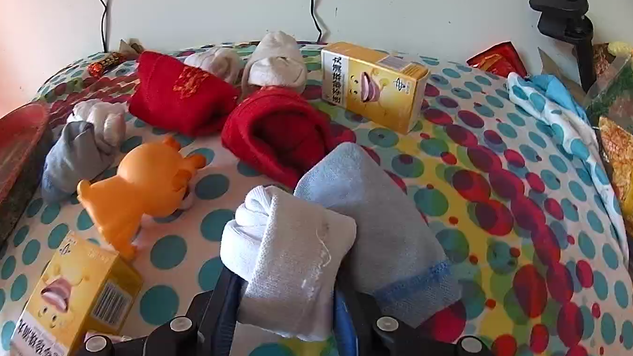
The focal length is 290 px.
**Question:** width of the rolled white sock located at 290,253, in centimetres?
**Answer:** Something like 4.0 centimetres.

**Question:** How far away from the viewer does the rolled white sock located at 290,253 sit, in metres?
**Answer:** About 0.092 metres from the camera.

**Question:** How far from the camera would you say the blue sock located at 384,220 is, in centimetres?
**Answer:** About 11.5 centimetres from the camera.

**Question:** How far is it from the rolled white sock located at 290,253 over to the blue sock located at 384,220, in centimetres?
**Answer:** Estimated: 4.7 centimetres.

